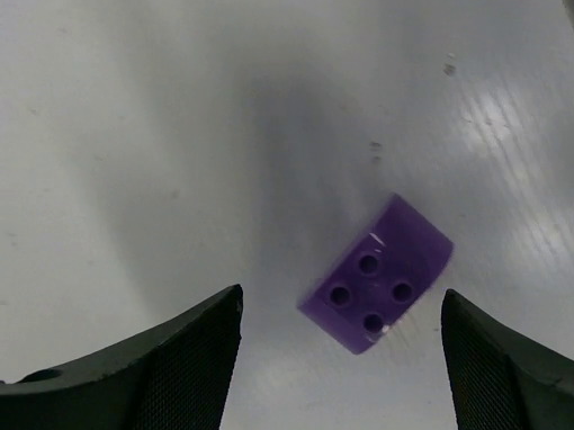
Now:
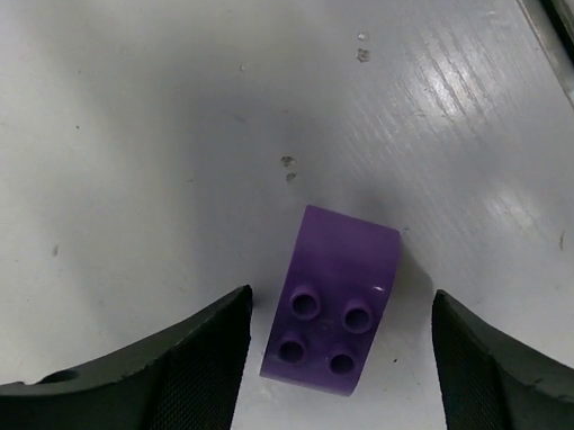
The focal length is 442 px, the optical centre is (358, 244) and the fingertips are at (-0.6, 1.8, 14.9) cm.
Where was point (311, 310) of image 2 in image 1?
[374, 270]
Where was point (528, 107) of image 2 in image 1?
out of view
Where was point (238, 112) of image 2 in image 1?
[341, 101]
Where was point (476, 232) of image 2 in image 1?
[520, 229]
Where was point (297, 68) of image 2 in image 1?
[395, 72]
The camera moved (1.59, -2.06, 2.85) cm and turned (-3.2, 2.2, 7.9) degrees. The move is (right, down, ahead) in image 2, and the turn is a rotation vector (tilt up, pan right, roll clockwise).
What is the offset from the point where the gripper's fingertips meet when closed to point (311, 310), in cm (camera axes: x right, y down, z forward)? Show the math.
Same point in image 1: (374, 270)
Lens distortion: small
With the camera's turn undone = (374, 270) rotated by (3.2, -2.2, -7.9) degrees = (359, 244)
Shift in y = 244 - 310 = -66 px
Pixels from centre = 244 - 244 = 0 px
Depth = (focal length * move down - pixels from centre * move ahead) / shift = (442 * (-2.06) - 0 * 2.85) / (-66) = (-910.52 - 0) / (-66) = -910.52 / (-66) = 13.8 cm
Right of the camera = (x - centre x) * depth / focal length = (311 - 358) * 13.8 / 442 = -1.5 cm
Down from the camera = (y - centre y) * depth / focal length = (310 - 244) * 13.8 / 442 = 2.1 cm
From the fingertips = (right, down, depth) - fingertips = (-1.5, 2.1, 13.8) - (-0.6, 1.8, 14.9) = (-0.9, 0.3, -1.1) cm
Would closing now pinch that exact spot? yes
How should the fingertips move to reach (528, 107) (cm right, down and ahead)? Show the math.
Same point in image 1: out of view, so can't triangulate
Estimated depth ~ 13.6 cm
Right of the camera = (x - centre x) * depth / focal length = (528 - 358) * 13.6 / 442 = 5.2 cm
Down from the camera = (y - centre y) * depth / focal length = (107 - 244) * 13.6 / 442 = -4.2 cm
From the fingertips = (right, down, depth) - fingertips = (5.2, -4.2, 13.6) - (-0.6, 1.8, 14.9) = (5.8, -6.0, -1.3) cm
Would closing now pinch that exact spot? no
